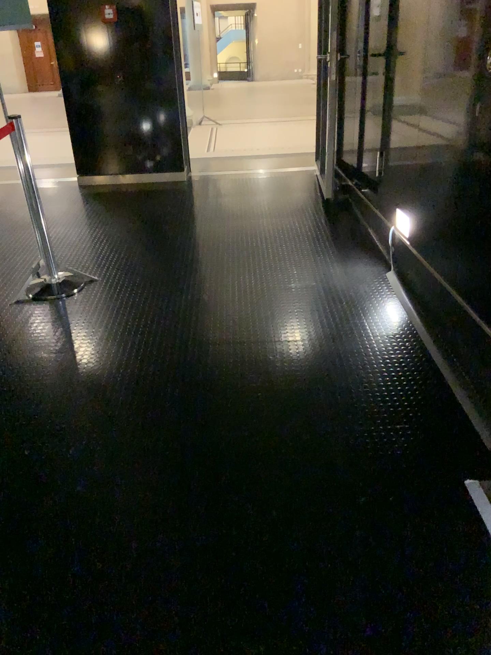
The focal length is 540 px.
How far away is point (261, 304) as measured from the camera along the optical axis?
10.1 feet

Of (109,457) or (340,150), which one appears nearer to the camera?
(109,457)

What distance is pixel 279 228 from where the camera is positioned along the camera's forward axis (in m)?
4.09

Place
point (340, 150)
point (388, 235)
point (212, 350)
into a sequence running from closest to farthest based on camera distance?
point (212, 350) < point (388, 235) < point (340, 150)

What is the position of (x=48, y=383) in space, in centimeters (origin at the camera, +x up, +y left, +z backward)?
(-29, 90, -250)

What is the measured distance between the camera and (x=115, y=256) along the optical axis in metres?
3.76

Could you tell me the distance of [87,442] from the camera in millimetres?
2148

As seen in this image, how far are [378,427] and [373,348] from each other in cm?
58

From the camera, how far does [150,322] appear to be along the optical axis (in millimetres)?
2967

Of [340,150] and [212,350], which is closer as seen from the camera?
[212,350]

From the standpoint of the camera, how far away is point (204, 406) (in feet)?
7.60

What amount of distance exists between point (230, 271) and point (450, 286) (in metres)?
1.36

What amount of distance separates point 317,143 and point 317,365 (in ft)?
8.02

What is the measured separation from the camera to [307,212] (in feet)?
14.2

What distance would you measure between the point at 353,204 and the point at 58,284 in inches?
87.3

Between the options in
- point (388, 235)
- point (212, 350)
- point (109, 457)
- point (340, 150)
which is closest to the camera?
point (109, 457)

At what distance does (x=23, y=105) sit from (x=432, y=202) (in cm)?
240

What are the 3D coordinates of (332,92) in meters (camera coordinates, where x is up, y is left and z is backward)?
(1.70, -0.66, -4.07)

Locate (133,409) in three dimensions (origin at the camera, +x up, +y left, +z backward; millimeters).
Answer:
(-378, 474, -2312)

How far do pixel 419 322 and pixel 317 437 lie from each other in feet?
3.37

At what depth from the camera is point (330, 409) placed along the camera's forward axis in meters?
2.27

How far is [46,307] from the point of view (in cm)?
315
